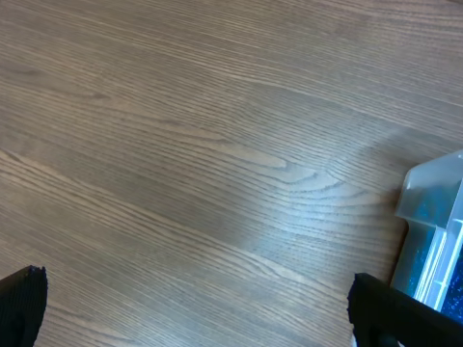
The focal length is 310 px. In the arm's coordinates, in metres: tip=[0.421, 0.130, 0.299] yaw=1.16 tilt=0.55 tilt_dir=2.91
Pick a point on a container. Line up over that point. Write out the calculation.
Container: at (442, 186)
Spot straight below the gripper: (222, 222)
Gap right in the image ≈ 0.206 m
Gap up in the image ≈ 0.042 m
Image right, in the arm's axes = (cos(yaw), sin(yaw)) = (cos(1.16), sin(1.16)) = (0.399, 0.917)
Image up, in the arm's axes = (-sin(yaw), cos(yaw)) = (-0.917, 0.399)
Move = gap right × image right + gap up × image up = 0.206 × (0.399, 0.917) + 0.042 × (-0.917, 0.399) = (0.044, 0.206) m
New position = tip + move = (0.421, 0.130) + (0.044, 0.206) = (0.465, 0.336) m
Distance to move = √(0.044² + 0.206²) = 0.211 m
Lined up before moving (within 0.02 m)? 0.211 ≥ 0.02, so no
